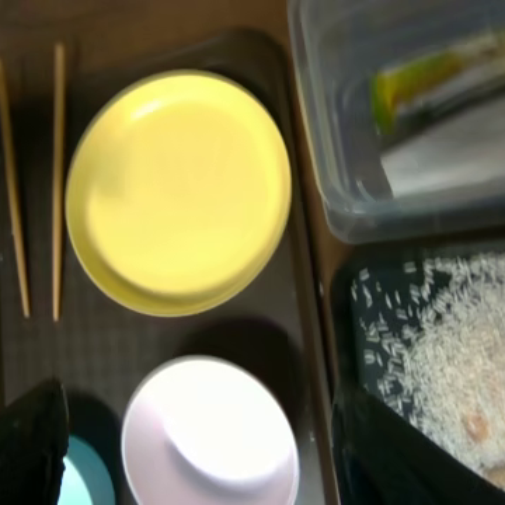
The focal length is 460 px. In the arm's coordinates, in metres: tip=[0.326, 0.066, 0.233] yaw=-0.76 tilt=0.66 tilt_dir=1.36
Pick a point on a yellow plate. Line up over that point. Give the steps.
Yellow plate: at (180, 180)
Spot straight below the gripper: (323, 342)
Gap right in the image ≈ -0.107 m
Gap up in the image ≈ 0.123 m
Image right, in the arm's axes = (cos(yaw), sin(yaw)) = (cos(-0.76), sin(-0.76)) = (0.725, -0.689)
Image up, in the arm's axes = (-sin(yaw), cos(yaw)) = (0.689, 0.725)
Move = gap right × image right + gap up × image up = -0.107 × (0.725, -0.689) + 0.123 × (0.689, 0.725) = (0.007, 0.163) m
New position = tip + move = (0.326, 0.066) + (0.007, 0.163) = (0.333, 0.229) m
Distance to move = √(0.007² + 0.163²) = 0.163 m
Already lined up (within 0.02 m)? 0.163 ≥ 0.02, so no
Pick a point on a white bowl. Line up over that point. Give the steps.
White bowl: at (208, 436)
Spot straight below the gripper: (323, 342)
Gap right in the image ≈ -0.082 m
Gap up in the image ≈ -0.071 m
Image right, in the arm's axes = (cos(yaw), sin(yaw)) = (cos(-0.76), sin(-0.76)) = (0.725, -0.689)
Image up, in the arm's axes = (-sin(yaw), cos(yaw)) = (0.689, 0.725)
Move = gap right × image right + gap up × image up = -0.082 × (0.725, -0.689) + (-0.071) × (0.689, 0.725) = (-0.108, 0.005) m
New position = tip + move = (0.326, 0.066) + (-0.108, 0.005) = (0.218, 0.071) m
Distance to move = √((-0.108)² + 0.005²) = 0.108 m
Already lined up (within 0.02 m)? 0.108 ≥ 0.02, so no
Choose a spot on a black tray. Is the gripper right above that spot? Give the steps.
Black tray: at (108, 342)
Spot straight below the gripper: (323, 342)
Gap right in the image ≈ -0.171 m
Gap up in the image ≈ -0.007 m
Image right, in the arm's axes = (cos(yaw), sin(yaw)) = (cos(-0.76), sin(-0.76)) = (0.725, -0.689)
Image up, in the arm's axes = (-sin(yaw), cos(yaw)) = (0.689, 0.725)
Move = gap right × image right + gap up × image up = -0.171 × (0.725, -0.689) + (-0.007) × (0.689, 0.725) = (-0.129, 0.113) m
New position = tip + move = (0.326, 0.066) + (-0.129, 0.113) = (0.197, 0.179) m
Distance to move = √((-0.129)² + 0.113²) = 0.171 m
Lined up (within 0.02 m)? 0.171 ≥ 0.02, so no
